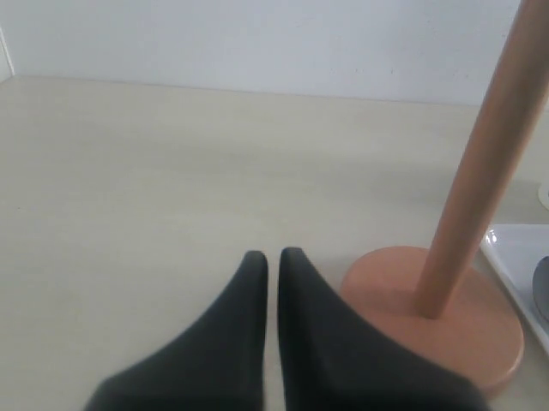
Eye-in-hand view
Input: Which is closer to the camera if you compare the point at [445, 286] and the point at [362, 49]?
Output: The point at [445, 286]
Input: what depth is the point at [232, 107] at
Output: 24.9 inches
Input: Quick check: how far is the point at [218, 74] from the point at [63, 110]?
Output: 9.0 inches
